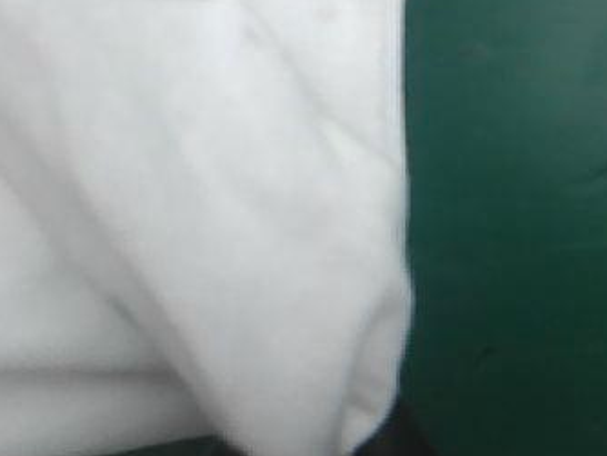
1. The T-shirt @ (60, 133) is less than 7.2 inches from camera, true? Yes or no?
Yes
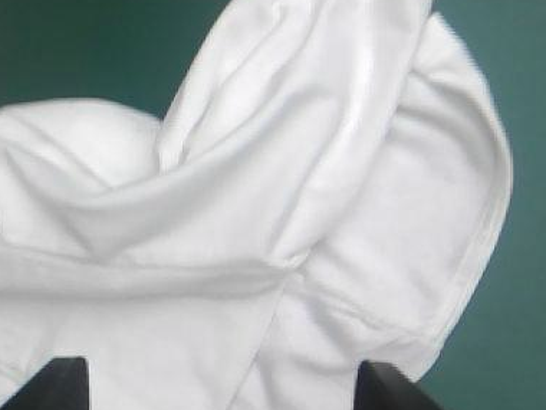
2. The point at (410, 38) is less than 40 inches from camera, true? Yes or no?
Yes
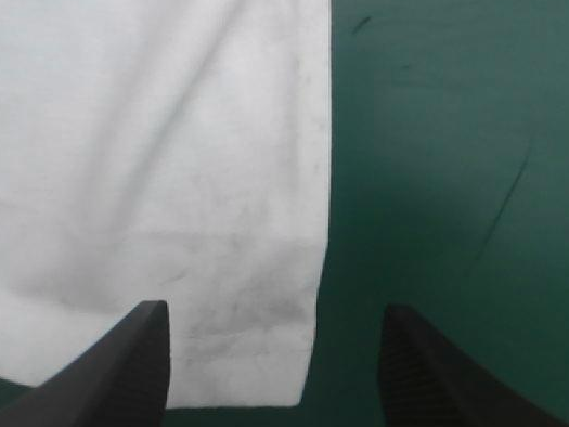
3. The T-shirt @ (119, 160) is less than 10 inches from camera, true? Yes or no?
Yes
